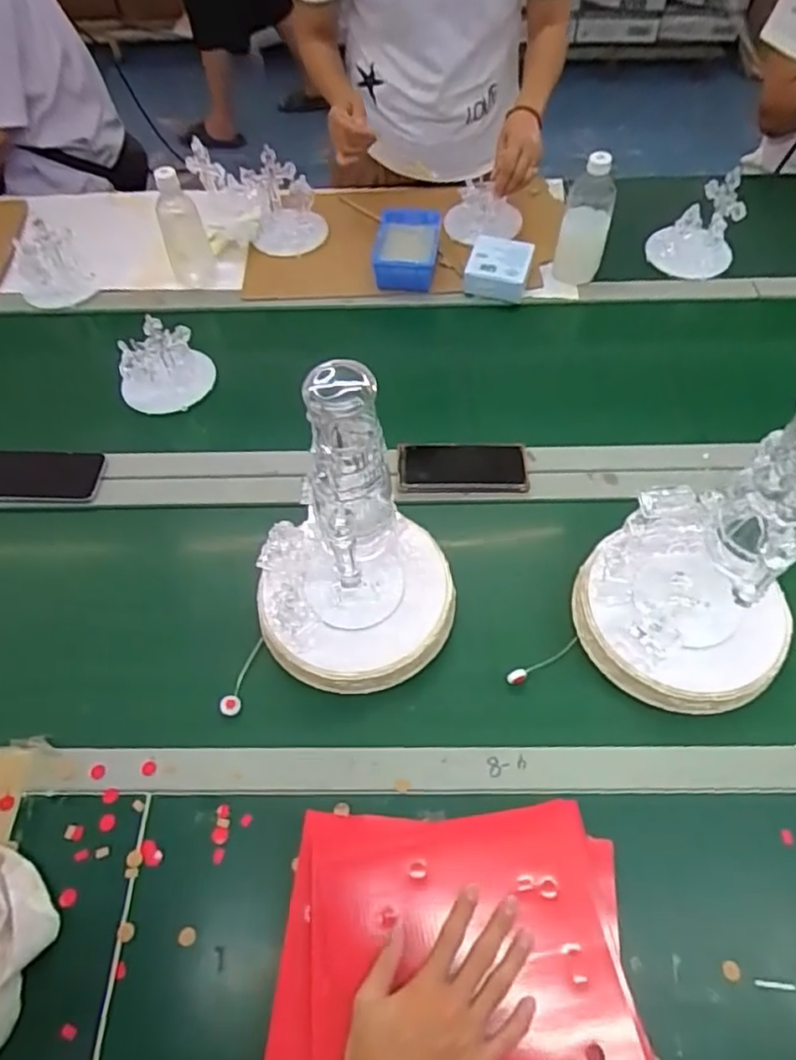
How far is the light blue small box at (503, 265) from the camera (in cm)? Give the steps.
Edge pixels: (467, 262), (528, 275)
Actual size across the line of sight ≈ 9.5 cm
Apparent size = √((528 - 467)² + (275 - 262)²) = 62 px
Focal length ≈ 650 px
Distance from the camera = focal length · actual size / apparent size = 650 · 9.5 / 62 = 99.6 cm
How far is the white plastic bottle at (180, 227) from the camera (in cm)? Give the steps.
Edge pixels: (161, 167), (202, 288)
Actual size across the line of sight ≈ 19.3 cm
Apparent size = √((202 - 161)² + (288 - 167)²) = 128 px
Distance from the camera = focal length · actual size / apparent size = 650 · 19.3 / 128 = 98.0 cm
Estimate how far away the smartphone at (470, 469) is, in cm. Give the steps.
Edge pixels: (397, 469), (526, 469)
Actual size across the line of sight ≈ 16.1 cm
Apparent size = 526 - 397 = 129 px
Distance from the camera = focal length · actual size / apparent size = 650 · 16.1 / 129 = 81.1 cm
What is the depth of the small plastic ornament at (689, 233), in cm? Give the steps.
Edge pixels: (646, 260), (741, 170)
Actual size across the line of sight ≈ 19.9 cm
Apparent size = √((741 - 646)² + (260 - 170)²) = 131 px
Distance from the camera = focal length · actual size / apparent size = 650 · 19.9 / 131 = 98.7 cm
